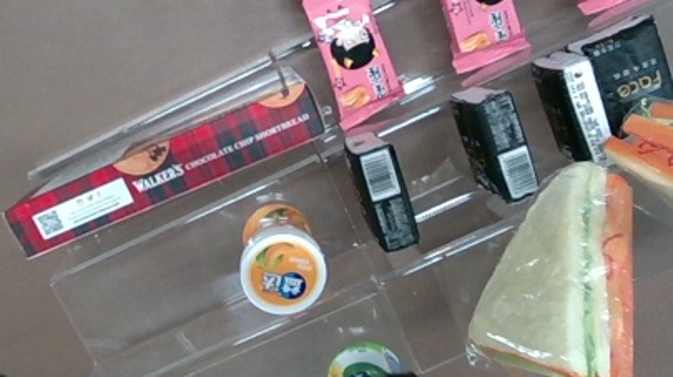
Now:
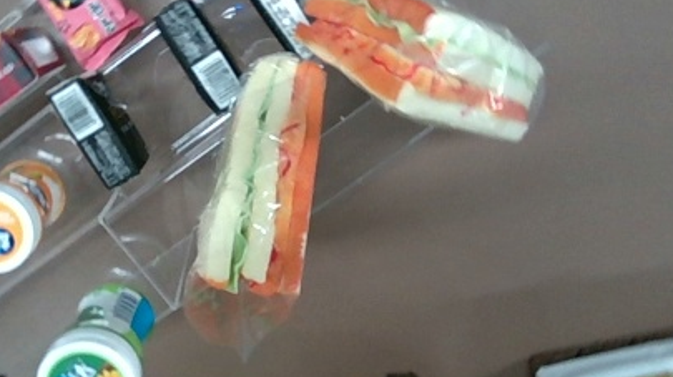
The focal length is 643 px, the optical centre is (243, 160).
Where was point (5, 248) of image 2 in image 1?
[295, 292]
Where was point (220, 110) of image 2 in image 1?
[509, 198]
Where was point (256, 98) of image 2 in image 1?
[580, 203]
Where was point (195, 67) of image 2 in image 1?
[501, 156]
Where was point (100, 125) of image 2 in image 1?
[398, 191]
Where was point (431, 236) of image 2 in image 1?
hidden
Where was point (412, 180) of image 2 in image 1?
hidden
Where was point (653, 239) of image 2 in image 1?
out of view
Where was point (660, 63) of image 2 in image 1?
out of view
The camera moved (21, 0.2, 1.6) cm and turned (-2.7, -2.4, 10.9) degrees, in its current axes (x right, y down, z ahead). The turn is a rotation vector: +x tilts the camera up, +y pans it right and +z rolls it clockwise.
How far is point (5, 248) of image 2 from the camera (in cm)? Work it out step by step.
Match in image 1: (295, 292)
Lens distortion: small
Corrected for the turn = (295, 292) rotated by (2.7, 2.4, -10.9) degrees = (343, 247)
Parallax in x = 343 - 5 = 338 px
Pixels from centre = 343 - 243 = 100 px
Depth = (focal length * move right - pixels from centre * move ahead) / parallax = (643 * 21 - 100 * 1.6) / 338 = (13503 - 160) / 338 = 13343 / 338 = 39.5 cm
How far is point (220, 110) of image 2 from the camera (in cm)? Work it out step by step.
Match in image 1: (509, 198)
Lens distortion: small
Corrected for the turn = (509, 198) rotated by (2.7, 2.4, -10.9) degrees = (541, 114)
Parallax in x = 541 - 220 = 321 px
Pixels from centre = 541 - 243 = 298 px
Depth = (focal length * move right - pixels from centre * move ahead) / parallax = (643 * 21 - 298 * 1.6) / 321 = (13503 - 476.8) / 321 = 13026.2 / 321 = 40.6 cm
